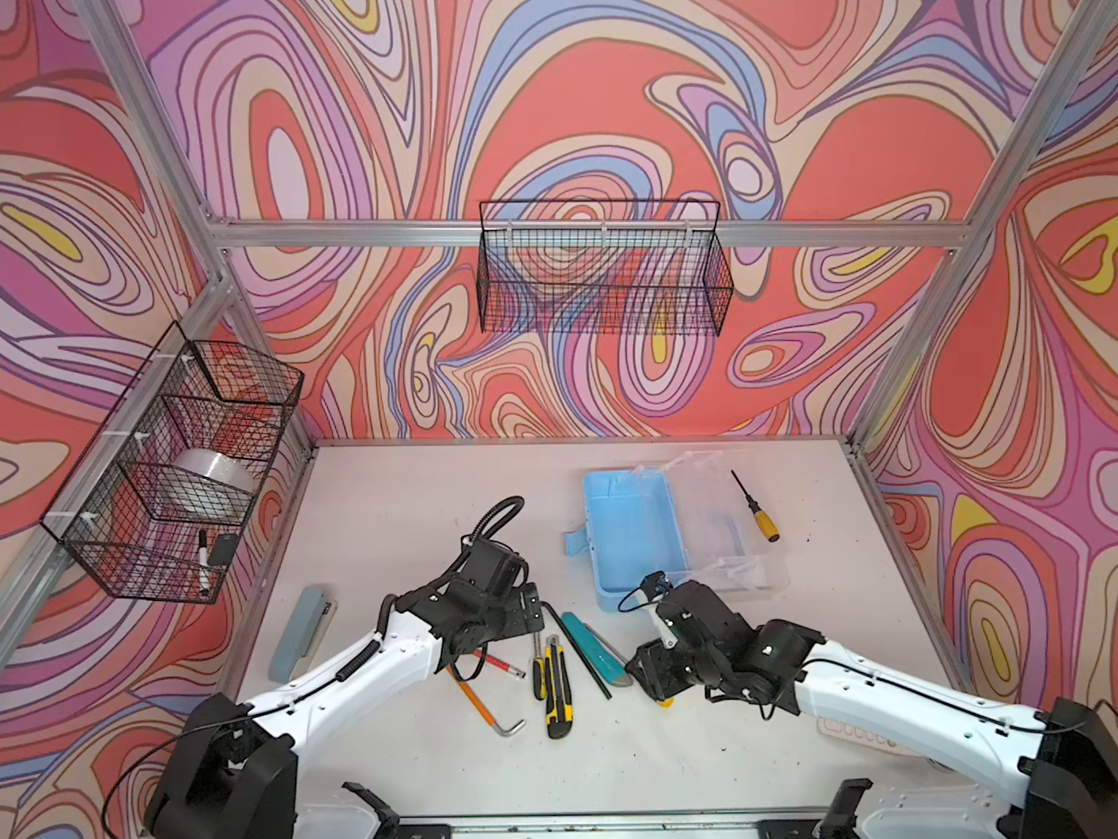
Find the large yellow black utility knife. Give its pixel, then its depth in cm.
(559, 716), 85.5 cm
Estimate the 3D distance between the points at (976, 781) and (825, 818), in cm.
26.9
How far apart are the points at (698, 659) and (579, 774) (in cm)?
28.5
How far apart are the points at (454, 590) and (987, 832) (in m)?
0.541
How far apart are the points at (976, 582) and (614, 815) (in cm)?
68.6
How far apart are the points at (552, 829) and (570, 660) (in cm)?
23.9
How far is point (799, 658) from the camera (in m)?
0.563
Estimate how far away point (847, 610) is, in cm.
99.4
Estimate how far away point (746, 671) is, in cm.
58.3
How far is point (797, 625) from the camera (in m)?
0.594
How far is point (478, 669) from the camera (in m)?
0.745
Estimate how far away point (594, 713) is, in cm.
87.2
